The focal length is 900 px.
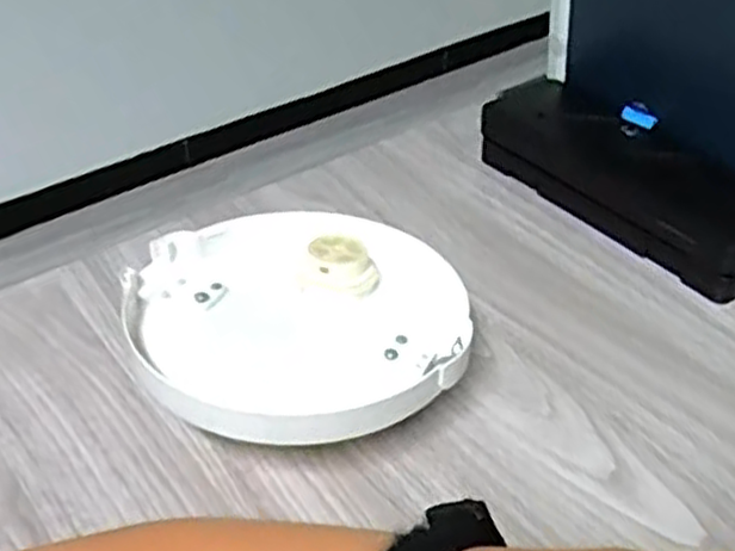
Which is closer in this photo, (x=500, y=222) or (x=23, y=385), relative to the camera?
(x=23, y=385)

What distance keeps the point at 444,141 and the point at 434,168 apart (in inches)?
1.45

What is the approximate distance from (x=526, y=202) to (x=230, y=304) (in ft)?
0.891

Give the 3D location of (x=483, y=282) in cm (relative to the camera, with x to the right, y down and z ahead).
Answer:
(8.4, 0.5, 64.6)

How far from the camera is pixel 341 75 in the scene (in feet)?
6.761

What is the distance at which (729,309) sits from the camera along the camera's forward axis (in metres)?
0.618

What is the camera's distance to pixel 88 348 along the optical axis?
1.929ft

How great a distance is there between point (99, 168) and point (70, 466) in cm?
146.0

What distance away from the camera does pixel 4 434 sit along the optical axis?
52.7 cm

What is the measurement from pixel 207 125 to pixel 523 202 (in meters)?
1.387

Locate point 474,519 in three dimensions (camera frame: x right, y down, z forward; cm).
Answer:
(3.3, 7.4, 27.4)

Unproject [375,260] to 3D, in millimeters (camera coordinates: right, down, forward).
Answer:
(5, -10, 583)

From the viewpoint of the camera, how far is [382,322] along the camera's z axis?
549 millimetres

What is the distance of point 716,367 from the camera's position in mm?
575

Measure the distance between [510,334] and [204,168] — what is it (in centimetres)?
154.4

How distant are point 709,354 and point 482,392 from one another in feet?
0.503

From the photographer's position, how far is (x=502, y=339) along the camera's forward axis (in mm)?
594

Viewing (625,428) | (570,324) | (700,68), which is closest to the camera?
(625,428)

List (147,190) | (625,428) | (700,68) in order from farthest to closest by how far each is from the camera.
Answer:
1. (147,190)
2. (700,68)
3. (625,428)

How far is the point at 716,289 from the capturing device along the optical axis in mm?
620

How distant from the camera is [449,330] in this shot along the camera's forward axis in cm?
52.4

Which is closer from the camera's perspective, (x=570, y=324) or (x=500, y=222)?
(x=570, y=324)

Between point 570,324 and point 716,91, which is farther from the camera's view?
point 716,91
